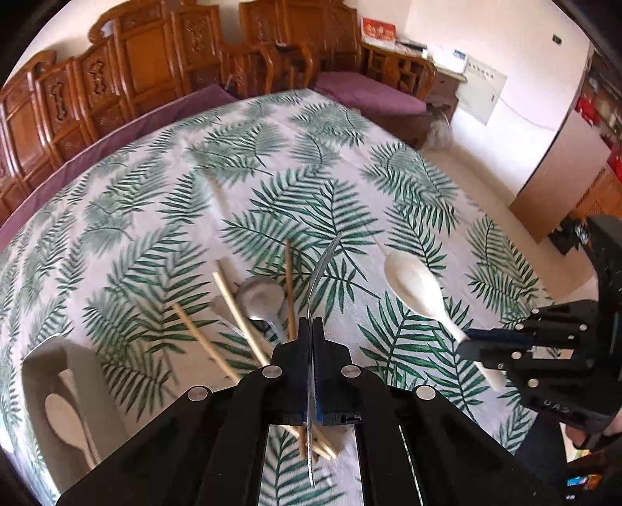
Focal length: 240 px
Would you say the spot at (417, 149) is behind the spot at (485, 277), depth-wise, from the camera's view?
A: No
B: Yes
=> B
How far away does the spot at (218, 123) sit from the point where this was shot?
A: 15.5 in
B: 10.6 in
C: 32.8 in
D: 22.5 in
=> A
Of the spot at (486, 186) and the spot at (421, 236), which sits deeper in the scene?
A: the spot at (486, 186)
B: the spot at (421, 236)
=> A
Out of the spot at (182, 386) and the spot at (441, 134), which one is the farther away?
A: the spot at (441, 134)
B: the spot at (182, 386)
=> A
